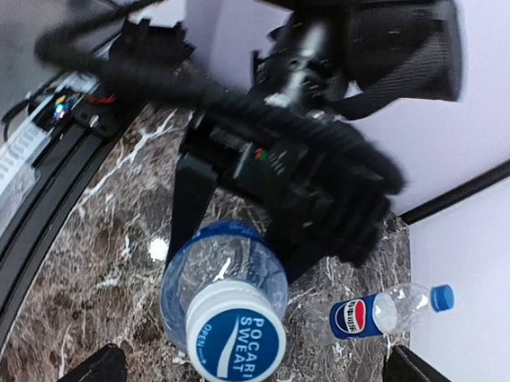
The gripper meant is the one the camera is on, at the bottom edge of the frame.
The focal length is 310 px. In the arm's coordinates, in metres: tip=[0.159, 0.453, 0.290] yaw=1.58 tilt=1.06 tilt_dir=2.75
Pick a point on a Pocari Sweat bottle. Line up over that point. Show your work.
Pocari Sweat bottle: pixel (223, 264)
Where the gripper would land: (114, 352)
Gap right in the image ≈ -0.005 m, after correcting for the viewing angle (in raw pixels, the point is right of the landing spot)
Gap up in the image ≈ 0.040 m
Image right, in the arm's axes = (cos(yaw), sin(yaw)) = (cos(1.58), sin(1.58)) = (-0.009, 1.000)
Image up, in the arm's axes = (-sin(yaw), cos(yaw)) = (-1.000, -0.009)
Move = gap right × image right + gap up × image up = -0.005 × (-0.009, 1.000) + 0.040 × (-1.000, -0.009) = (-0.040, -0.005) m
Goal = tip + move = (0.159, 0.453) + (-0.040, -0.005) = (0.119, 0.448) m
Length of the move = √((-0.040)² + (-0.005)²) = 0.040 m
Lined up to begin with (within 0.02 m)? 0.040 ≥ 0.02, so no
